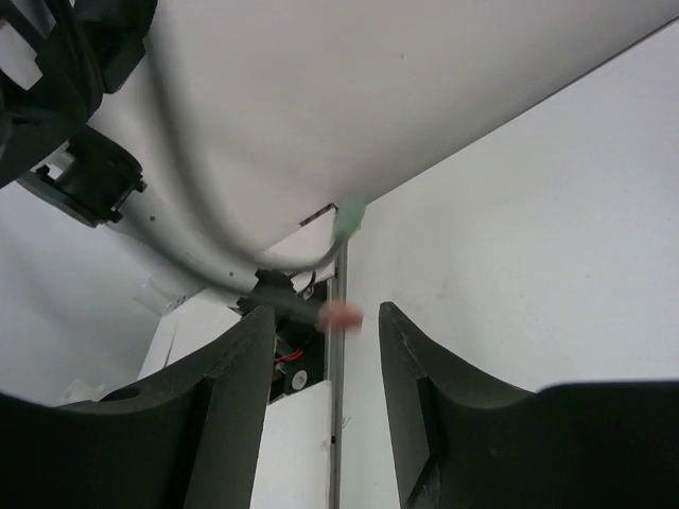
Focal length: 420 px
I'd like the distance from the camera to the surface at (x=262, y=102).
Somewhere near 73.6 cm.
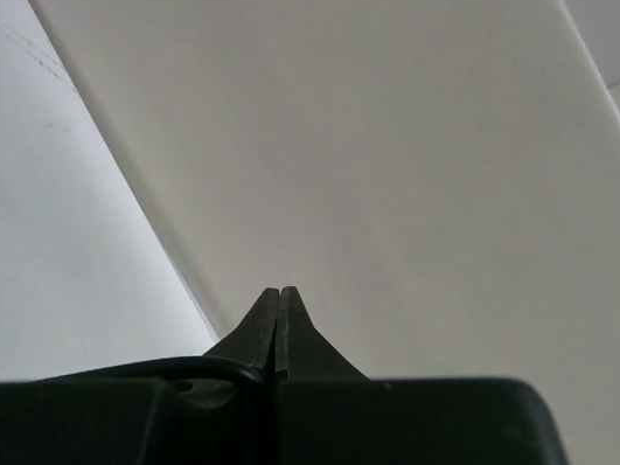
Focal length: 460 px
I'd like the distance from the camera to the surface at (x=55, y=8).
Somewhere near 62.2 cm.
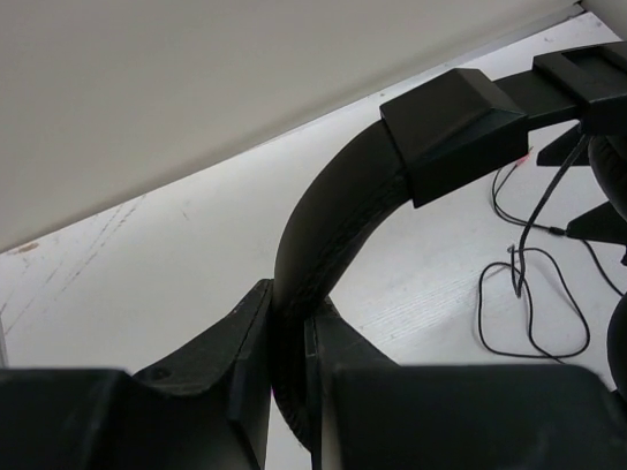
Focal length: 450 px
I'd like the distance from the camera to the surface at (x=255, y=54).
Somewhere near 59.3 cm.
